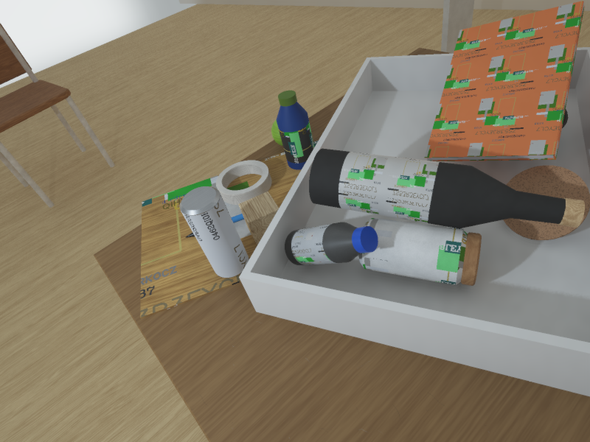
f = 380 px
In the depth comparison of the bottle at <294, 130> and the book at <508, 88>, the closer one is the book.
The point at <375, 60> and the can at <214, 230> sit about 55.1 centimeters from each other.
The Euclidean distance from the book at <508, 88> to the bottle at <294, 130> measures 32.2 centimeters.
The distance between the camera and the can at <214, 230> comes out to 48.4 centimeters.
